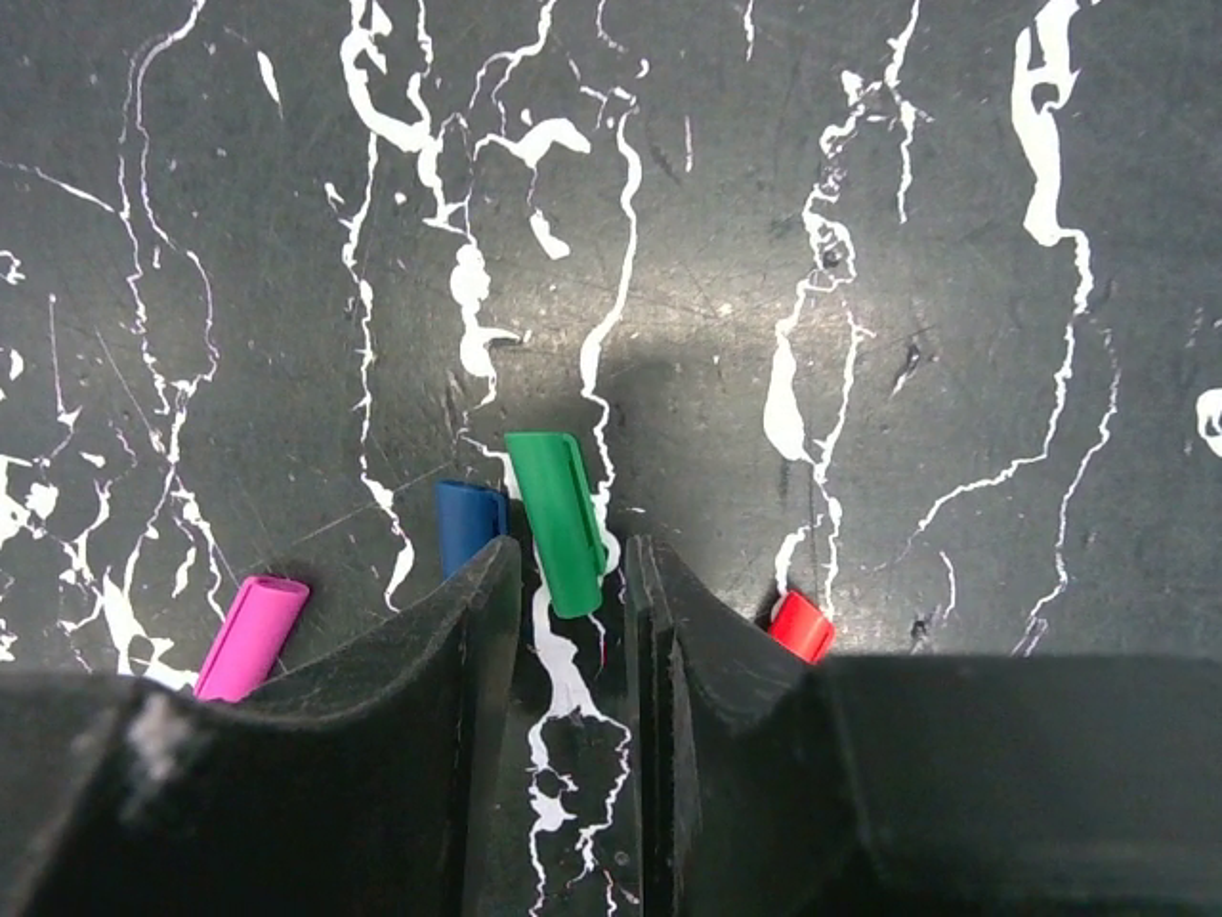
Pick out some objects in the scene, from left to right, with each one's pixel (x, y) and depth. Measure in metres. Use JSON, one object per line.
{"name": "pink marker cap", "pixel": [262, 614], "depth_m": 0.161}
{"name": "blue marker cap", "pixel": [468, 514], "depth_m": 0.162}
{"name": "green marker cap", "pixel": [548, 467], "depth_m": 0.159}
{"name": "red marker cap", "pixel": [799, 623], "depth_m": 0.161}

